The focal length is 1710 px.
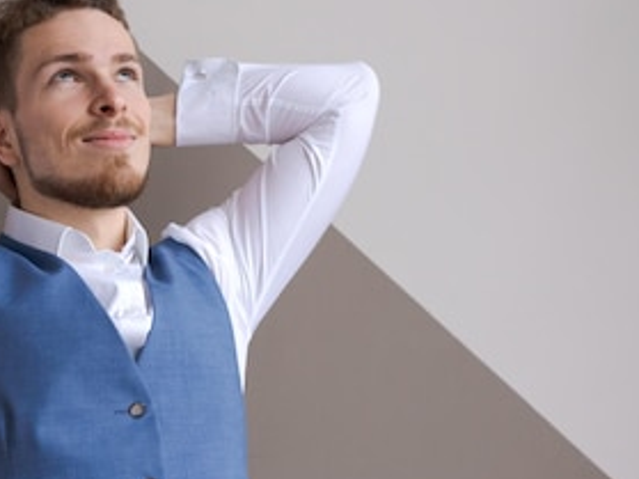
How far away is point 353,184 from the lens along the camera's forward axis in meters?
2.80

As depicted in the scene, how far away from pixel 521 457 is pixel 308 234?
595 millimetres

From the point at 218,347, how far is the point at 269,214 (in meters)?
0.28

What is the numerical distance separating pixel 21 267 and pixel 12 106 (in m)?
0.28

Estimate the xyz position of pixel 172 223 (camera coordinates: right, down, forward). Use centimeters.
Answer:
(-23, -2, 263)

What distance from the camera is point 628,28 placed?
9.34 feet

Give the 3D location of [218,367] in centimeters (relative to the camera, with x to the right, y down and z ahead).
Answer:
(-13, 17, 223)

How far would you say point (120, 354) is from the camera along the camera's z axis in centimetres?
210

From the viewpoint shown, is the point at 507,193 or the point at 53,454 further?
the point at 507,193

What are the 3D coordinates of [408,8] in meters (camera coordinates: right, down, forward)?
(0.15, -0.38, 2.80)

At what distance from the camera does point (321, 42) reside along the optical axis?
109 inches

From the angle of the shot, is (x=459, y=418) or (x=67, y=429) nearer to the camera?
(x=67, y=429)

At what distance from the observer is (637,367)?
286 cm

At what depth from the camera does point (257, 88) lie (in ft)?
8.35

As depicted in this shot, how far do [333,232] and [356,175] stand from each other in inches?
4.9

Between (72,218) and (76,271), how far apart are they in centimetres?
15

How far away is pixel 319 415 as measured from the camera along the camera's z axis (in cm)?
277

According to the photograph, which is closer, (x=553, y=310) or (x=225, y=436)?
(x=225, y=436)

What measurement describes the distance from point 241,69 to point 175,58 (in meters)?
0.21

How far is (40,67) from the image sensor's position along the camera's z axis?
2.33m

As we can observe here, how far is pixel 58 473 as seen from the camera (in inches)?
80.7
